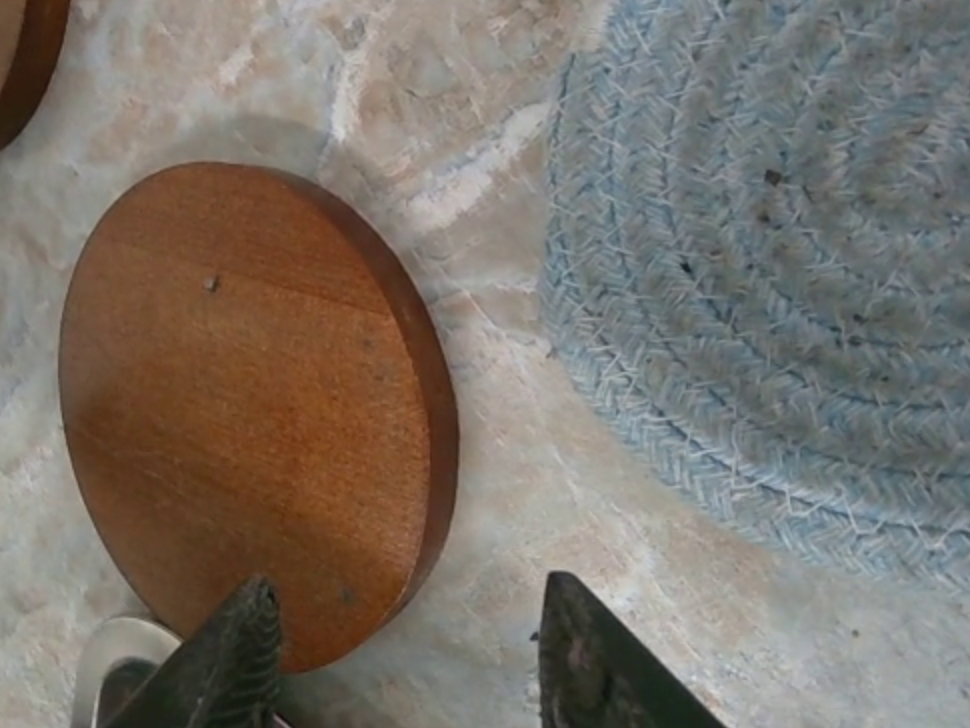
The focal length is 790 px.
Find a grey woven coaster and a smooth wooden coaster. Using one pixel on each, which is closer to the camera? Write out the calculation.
Grey woven coaster: pixel (787, 263), depth ≈ 10.4 cm
Smooth wooden coaster: pixel (257, 397), depth ≈ 15.8 cm
Depths: 10.4 < 15.8
Closer to the camera: grey woven coaster
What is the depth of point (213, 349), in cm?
16.3
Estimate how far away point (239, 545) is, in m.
0.166
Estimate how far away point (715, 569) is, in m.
0.120
